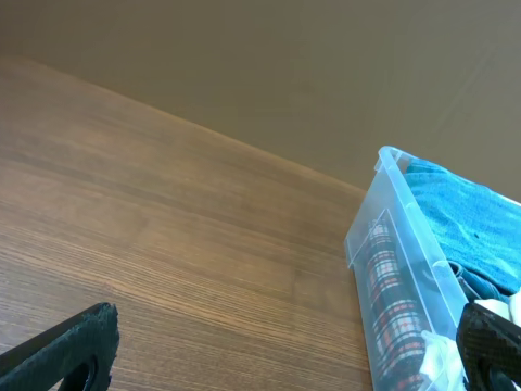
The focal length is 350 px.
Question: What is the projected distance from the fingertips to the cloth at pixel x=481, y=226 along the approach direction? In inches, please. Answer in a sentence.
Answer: Projected onto the approach axis, the distance from the fingertips to the cloth at pixel x=481, y=226 comes to 11.1 in.

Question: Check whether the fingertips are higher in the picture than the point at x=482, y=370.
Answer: Yes.

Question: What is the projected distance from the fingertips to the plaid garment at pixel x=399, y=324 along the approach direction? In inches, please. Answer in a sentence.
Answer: Projected onto the approach axis, the distance from the fingertips to the plaid garment comes to 5.7 in.

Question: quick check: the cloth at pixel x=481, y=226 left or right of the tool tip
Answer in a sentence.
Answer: To reach the cloth at pixel x=481, y=226, the hand has to go right.

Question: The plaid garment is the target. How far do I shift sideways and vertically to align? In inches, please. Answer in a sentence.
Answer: Lining the jaws up with the plaid garment requires a translation of 3.6 in to the right and 6.0 in down.

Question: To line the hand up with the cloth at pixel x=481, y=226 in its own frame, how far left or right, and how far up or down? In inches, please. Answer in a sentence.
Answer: The in-plane displacement from the gripper axis to the cloth at pixel x=481, y=226 amounts to 8.8 in to the right and 5.4 in down.

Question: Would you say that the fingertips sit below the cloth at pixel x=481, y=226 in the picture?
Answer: Yes.

